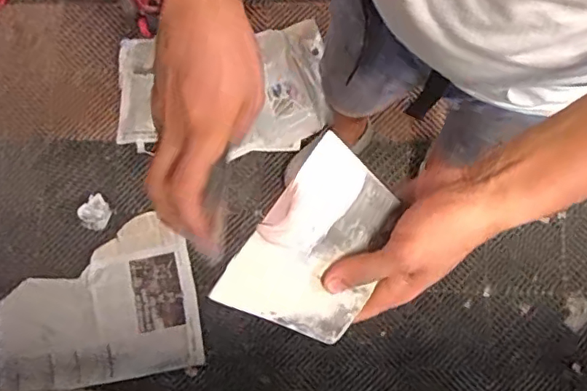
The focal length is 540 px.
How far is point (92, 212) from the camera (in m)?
1.430
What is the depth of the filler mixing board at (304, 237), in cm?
38.7
